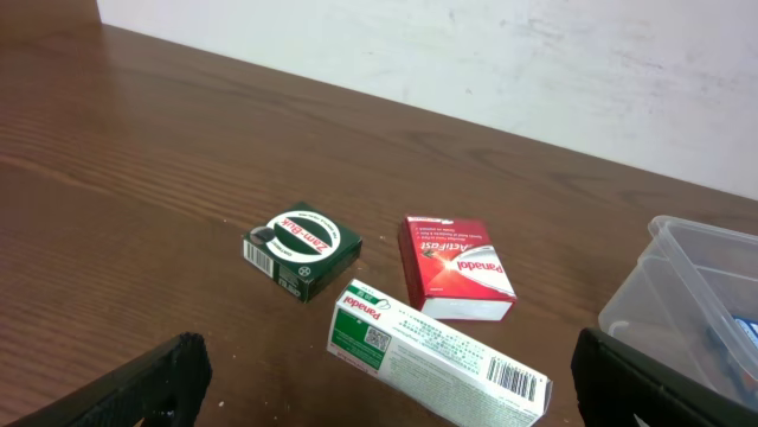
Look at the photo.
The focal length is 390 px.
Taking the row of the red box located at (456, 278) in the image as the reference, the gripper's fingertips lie below it.
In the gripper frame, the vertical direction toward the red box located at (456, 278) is down.
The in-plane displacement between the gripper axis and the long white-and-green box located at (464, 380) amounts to 44 mm right and 93 mm down.
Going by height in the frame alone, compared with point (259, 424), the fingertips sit higher.
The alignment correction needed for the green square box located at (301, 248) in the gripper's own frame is 58 mm left and 73 mm down.
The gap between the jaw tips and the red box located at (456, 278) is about 195 mm.
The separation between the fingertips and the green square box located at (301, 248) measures 193 mm.
